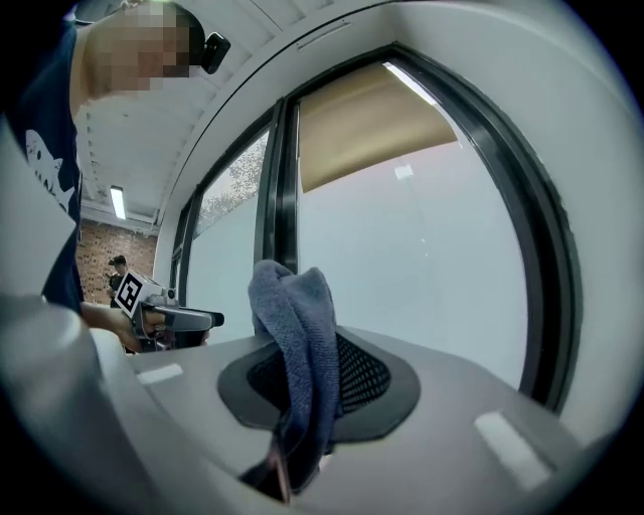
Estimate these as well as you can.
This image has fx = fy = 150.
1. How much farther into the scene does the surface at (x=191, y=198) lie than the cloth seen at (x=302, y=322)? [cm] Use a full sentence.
Depth-wise, the surface at (x=191, y=198) exceeds the cloth seen at (x=302, y=322) by 168.4 cm.
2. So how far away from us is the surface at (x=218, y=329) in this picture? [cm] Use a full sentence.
The distance between the lens and the surface at (x=218, y=329) is 84.7 cm.
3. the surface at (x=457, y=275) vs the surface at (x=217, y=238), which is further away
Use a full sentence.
Of the surface at (x=457, y=275) and the surface at (x=217, y=238), the more remote from the camera is the surface at (x=217, y=238).
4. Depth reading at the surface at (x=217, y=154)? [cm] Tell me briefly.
The surface at (x=217, y=154) sits 128.3 cm from the camera.
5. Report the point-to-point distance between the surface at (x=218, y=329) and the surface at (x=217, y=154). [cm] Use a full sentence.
Between the surface at (x=218, y=329) and the surface at (x=217, y=154), the distance is 171.0 cm.
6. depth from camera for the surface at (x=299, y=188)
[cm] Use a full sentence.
The z-distance from the camera to the surface at (x=299, y=188) is 59.1 cm.
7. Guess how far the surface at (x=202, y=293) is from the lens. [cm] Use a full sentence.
Relative to the camera, the surface at (x=202, y=293) sits at a depth of 105.6 cm.
